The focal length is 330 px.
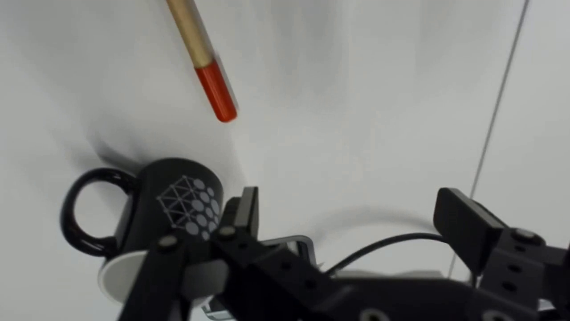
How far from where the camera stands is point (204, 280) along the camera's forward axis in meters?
0.112

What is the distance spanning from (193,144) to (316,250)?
7.90 inches

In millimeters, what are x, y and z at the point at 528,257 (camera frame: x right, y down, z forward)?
(72, 29, 97)

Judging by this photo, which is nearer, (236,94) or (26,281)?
(236,94)

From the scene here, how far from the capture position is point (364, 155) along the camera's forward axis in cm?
30.4

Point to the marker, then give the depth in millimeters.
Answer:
(201, 59), 226 millimeters

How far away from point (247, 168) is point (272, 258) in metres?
0.210

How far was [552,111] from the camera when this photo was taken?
29.4 centimetres

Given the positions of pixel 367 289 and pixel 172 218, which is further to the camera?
pixel 172 218

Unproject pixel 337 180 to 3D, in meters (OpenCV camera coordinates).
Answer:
(0.052, 0.020, 0.321)

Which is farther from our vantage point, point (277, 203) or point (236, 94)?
point (277, 203)

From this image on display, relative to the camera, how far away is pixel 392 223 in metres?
0.371

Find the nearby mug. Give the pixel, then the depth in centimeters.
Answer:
(171, 204), 24.4 centimeters

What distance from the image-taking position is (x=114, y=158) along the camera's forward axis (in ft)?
0.919

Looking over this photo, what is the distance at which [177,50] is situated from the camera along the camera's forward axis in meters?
0.229

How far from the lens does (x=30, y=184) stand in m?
0.289

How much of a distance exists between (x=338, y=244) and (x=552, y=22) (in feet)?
0.926

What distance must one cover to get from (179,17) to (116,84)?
2.91 inches

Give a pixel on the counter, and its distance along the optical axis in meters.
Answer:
(352, 121), 0.280 meters

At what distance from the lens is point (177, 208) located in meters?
0.242
